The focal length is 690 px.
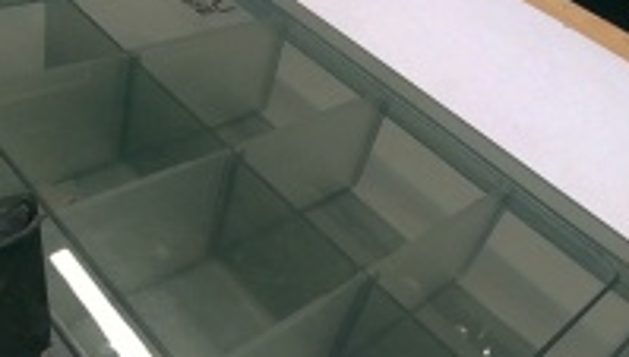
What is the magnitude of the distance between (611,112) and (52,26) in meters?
0.265

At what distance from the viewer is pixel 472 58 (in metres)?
0.348

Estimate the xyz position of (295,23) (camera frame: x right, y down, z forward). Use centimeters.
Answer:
(-0.7, -5.3, 23.6)

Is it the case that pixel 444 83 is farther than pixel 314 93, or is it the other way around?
pixel 444 83

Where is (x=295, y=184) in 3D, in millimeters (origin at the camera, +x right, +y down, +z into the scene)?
(-6, 2, 212)

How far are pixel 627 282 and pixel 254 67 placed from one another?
13.6cm

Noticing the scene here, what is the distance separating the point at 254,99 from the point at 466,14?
185 millimetres

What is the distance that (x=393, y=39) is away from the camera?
342mm

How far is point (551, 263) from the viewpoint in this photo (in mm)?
194

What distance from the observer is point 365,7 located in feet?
1.184

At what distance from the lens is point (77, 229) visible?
152mm

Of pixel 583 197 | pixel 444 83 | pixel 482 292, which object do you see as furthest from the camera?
pixel 444 83

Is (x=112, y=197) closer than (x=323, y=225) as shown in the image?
Yes

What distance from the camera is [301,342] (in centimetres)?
15.1

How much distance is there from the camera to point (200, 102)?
0.232 meters

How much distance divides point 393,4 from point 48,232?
282 millimetres

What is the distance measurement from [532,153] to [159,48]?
6.65 inches

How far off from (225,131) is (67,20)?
0.069 metres

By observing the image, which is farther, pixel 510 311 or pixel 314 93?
pixel 314 93

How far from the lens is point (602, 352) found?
0.511ft

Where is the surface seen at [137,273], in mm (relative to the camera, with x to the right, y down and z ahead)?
(-47, 25, 181)

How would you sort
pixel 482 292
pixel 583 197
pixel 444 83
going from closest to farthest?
pixel 482 292 < pixel 583 197 < pixel 444 83

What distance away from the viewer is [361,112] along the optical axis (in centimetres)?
21.1
